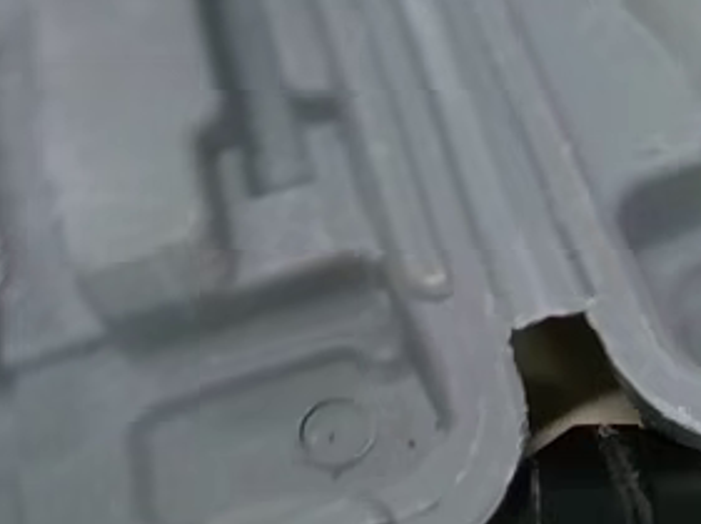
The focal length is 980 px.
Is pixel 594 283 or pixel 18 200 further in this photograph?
pixel 18 200

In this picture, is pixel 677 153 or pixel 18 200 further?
pixel 18 200

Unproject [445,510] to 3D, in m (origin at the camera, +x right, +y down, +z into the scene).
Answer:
(0.008, 0.021, 0.081)

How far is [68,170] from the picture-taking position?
11.0 cm

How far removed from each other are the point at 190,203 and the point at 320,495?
3.2 cm

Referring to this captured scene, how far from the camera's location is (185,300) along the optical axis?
10.2cm

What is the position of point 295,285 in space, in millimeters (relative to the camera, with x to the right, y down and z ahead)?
(-6, 3, 102)

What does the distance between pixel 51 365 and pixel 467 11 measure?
6.0 centimetres

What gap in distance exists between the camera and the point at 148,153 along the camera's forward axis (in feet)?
0.36

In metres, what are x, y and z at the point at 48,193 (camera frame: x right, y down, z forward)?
(-0.034, -0.007, 0.118)

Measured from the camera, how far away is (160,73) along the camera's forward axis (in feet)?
0.37

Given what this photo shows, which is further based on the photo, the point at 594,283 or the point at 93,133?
the point at 93,133

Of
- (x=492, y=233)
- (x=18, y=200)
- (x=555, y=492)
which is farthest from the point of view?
(x=18, y=200)

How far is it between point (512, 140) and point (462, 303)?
2.0 centimetres

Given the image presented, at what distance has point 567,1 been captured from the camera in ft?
0.36

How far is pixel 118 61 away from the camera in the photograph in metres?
0.12

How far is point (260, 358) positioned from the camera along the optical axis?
103 mm

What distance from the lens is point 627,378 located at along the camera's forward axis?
0.274 feet

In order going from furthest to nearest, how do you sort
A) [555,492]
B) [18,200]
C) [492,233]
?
[18,200], [492,233], [555,492]

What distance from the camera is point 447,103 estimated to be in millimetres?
106

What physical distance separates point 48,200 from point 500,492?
0.214 feet

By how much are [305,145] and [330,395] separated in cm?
2.9

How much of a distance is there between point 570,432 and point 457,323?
0.02 m
